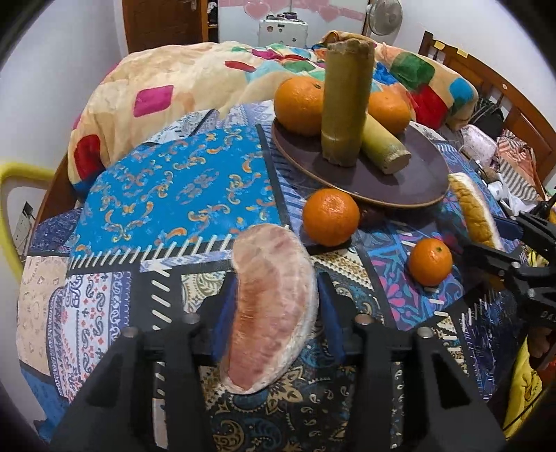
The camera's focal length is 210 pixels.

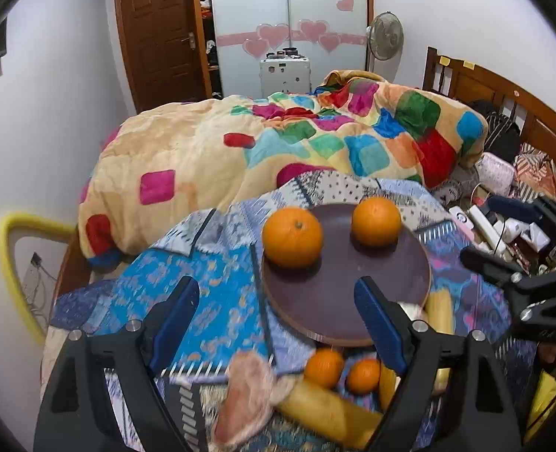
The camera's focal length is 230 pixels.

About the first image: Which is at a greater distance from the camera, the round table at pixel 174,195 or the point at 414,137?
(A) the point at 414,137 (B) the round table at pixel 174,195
(A) the point at 414,137
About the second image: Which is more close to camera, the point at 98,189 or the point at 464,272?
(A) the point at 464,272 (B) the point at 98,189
(A) the point at 464,272
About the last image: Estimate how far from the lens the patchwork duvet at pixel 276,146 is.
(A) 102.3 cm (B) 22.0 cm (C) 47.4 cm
(C) 47.4 cm
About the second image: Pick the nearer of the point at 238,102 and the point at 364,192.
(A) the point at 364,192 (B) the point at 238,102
(A) the point at 364,192
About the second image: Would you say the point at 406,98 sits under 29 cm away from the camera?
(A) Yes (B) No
(B) No
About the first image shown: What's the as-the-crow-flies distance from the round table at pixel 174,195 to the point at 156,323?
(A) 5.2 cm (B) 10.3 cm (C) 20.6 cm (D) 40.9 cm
(B) 10.3 cm
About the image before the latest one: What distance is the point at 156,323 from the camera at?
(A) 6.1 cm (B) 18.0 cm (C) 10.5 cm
(C) 10.5 cm
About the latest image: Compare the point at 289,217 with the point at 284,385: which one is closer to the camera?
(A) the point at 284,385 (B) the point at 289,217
(A) the point at 284,385
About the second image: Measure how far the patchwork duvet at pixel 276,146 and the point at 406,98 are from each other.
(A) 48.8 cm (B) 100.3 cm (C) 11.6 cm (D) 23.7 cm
(A) 48.8 cm
